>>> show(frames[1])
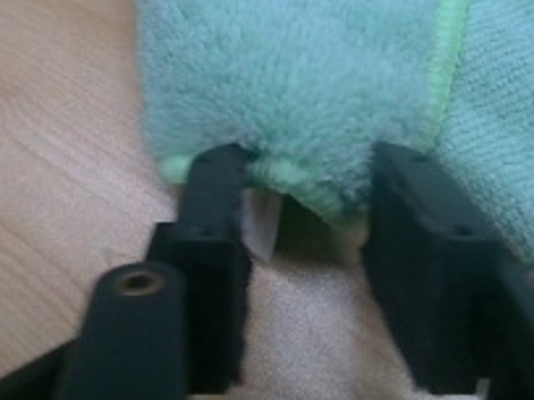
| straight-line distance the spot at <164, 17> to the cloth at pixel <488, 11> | 64 millimeters |
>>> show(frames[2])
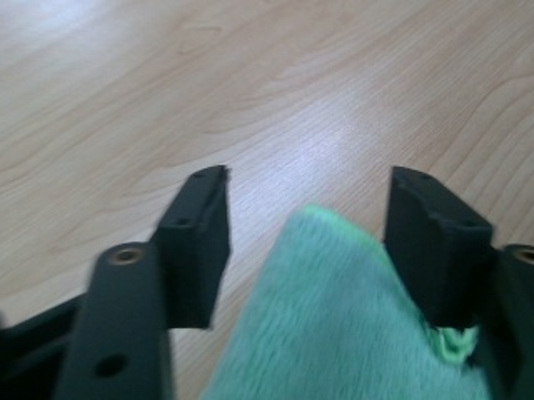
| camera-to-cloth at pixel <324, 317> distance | 160 millimeters |
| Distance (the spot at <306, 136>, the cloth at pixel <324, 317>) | 98 millimeters |
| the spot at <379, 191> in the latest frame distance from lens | 194 millimeters |
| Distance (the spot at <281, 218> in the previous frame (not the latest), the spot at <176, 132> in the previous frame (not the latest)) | 30 millimeters |
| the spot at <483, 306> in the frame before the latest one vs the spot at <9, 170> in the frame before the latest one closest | the spot at <483, 306> in the frame before the latest one |
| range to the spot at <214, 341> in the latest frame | 163 millimeters |
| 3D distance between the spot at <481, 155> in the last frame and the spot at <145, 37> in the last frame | 211 millimeters |
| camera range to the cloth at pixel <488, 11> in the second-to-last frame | 105 millimeters |
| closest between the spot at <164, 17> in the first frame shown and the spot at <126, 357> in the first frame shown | the spot at <126, 357> in the first frame shown |
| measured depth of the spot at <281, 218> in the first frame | 122 millimeters |
